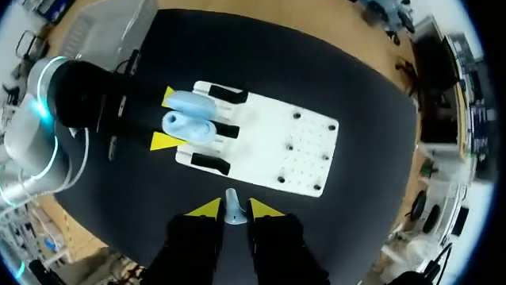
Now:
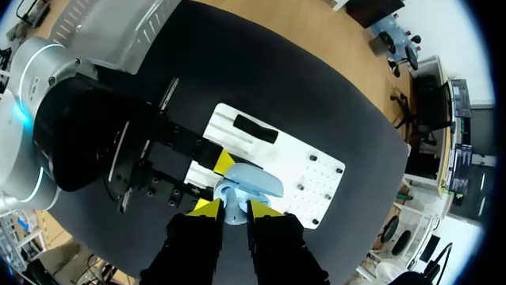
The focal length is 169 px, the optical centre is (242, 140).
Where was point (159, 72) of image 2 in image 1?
[147, 69]
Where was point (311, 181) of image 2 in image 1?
[301, 140]
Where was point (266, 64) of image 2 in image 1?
[235, 42]
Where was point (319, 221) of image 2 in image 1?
[322, 187]
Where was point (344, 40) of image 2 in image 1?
[335, 17]
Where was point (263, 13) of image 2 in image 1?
[249, 9]
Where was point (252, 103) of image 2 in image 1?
[229, 76]
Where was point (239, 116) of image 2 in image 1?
[212, 86]
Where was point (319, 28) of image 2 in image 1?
[307, 11]
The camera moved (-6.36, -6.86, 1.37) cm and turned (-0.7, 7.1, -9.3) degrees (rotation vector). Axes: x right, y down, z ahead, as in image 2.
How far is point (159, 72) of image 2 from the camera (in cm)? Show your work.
In image 1: (147, 69)
Lens distortion: too large to triangulate
Depth ≈ 25.2 cm
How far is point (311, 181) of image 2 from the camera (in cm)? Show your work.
In image 1: (301, 140)
Lens distortion: too large to triangulate
Depth ≈ 30.5 cm
